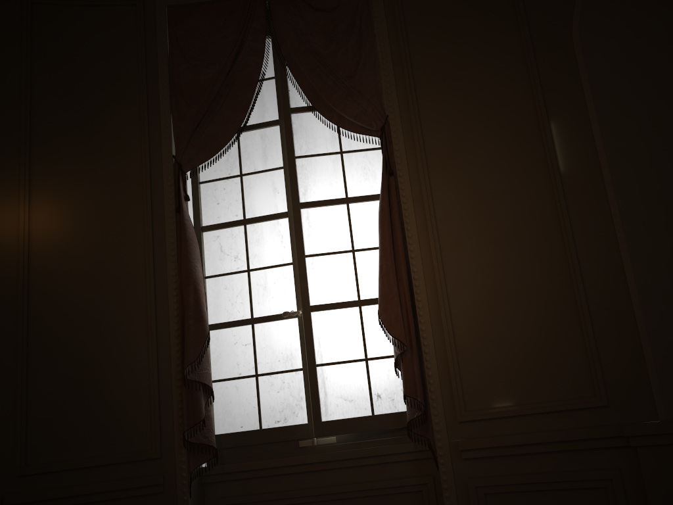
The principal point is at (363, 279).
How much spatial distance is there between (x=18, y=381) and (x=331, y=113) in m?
2.23

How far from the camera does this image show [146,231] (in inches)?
131

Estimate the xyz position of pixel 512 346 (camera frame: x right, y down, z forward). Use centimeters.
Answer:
(72, 32, 280)

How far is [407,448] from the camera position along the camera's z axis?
311 centimetres

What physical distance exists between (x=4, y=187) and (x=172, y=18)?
4.77ft

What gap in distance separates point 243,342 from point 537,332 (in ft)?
5.50

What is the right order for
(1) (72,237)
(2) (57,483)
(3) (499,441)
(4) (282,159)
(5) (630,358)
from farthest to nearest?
(4) (282,159)
(1) (72,237)
(2) (57,483)
(3) (499,441)
(5) (630,358)

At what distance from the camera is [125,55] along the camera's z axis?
3603mm

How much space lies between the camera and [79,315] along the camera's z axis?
3186 mm

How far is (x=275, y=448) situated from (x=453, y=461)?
3.36 feet

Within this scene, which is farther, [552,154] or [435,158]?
[435,158]

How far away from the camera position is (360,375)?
3212mm

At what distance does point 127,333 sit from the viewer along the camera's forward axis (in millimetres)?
3201

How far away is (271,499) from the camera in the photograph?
10.5ft

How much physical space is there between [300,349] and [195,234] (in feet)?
2.93

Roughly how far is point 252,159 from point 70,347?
152cm

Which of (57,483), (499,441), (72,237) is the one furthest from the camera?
(72,237)

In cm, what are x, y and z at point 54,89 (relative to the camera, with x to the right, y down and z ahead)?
(-184, -113, 347)

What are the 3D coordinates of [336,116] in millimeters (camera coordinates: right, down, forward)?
(-156, -954, 3417)

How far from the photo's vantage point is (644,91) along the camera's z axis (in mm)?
2910

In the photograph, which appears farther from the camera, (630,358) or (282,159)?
(282,159)

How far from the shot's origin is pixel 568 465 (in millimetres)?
2603

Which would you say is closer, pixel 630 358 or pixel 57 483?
pixel 630 358
